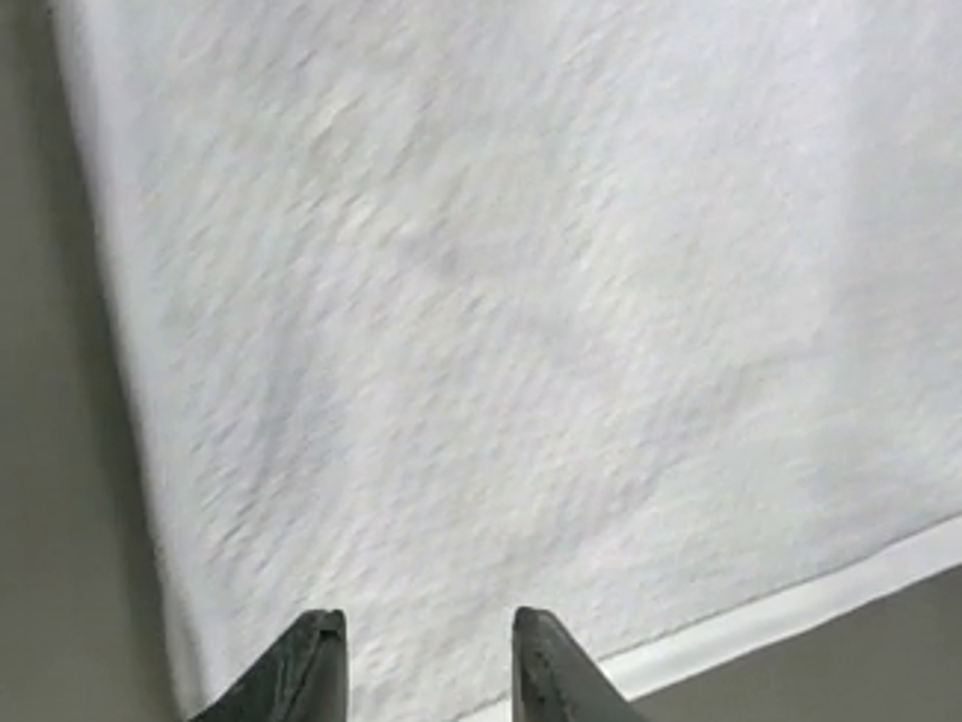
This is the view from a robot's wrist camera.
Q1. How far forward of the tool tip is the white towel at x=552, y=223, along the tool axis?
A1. 0.103m

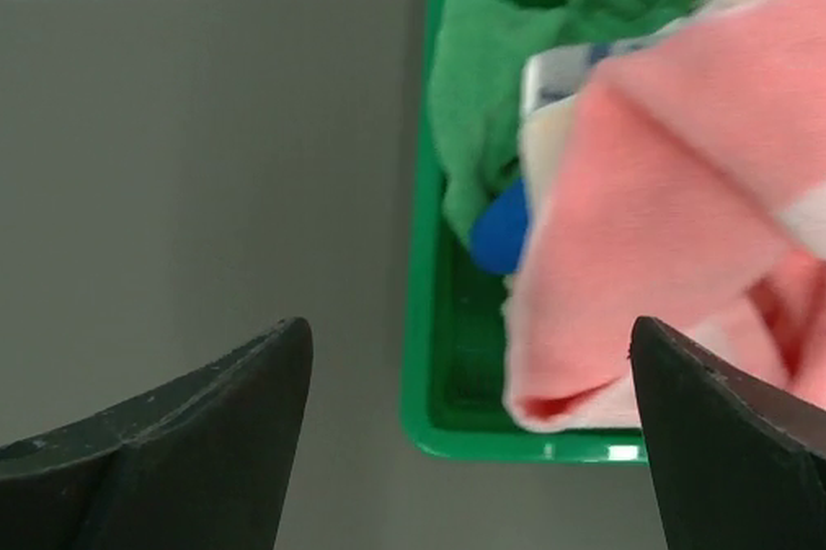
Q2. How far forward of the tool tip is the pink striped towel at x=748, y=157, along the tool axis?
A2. 0.062m

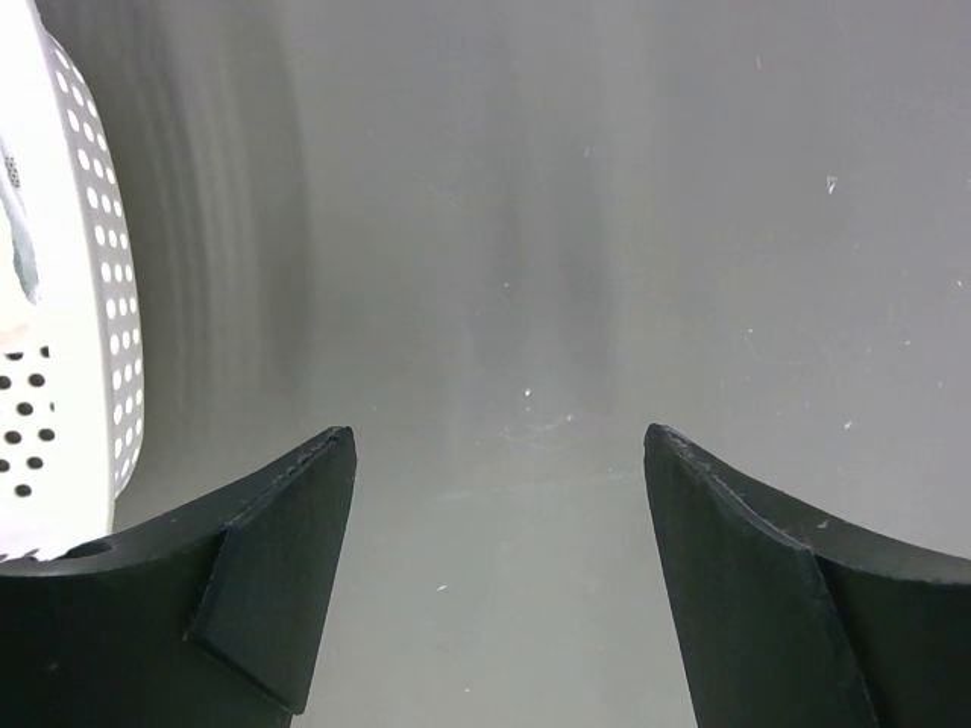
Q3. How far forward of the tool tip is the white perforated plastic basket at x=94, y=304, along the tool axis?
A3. 0.022m

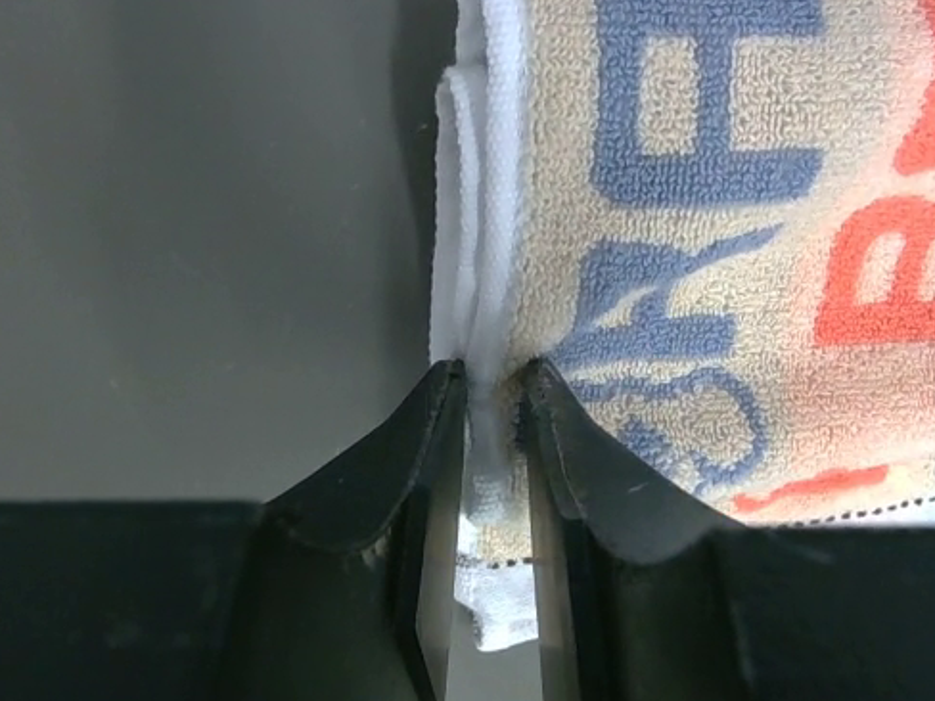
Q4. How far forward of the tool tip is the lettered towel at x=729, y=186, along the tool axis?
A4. 0.015m

